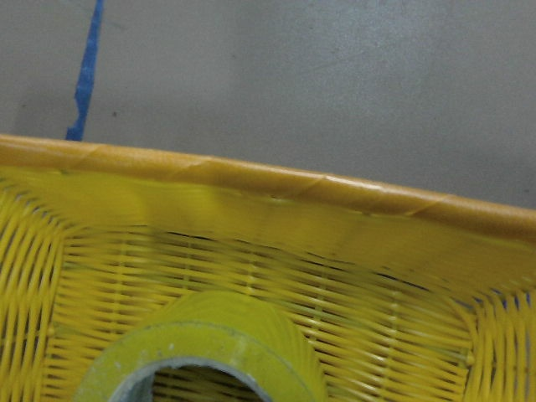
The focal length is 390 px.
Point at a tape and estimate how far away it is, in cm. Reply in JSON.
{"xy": [235, 334], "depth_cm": 15.4}
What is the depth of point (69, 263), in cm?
20.7
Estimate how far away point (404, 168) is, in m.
0.209
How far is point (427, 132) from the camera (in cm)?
20.9
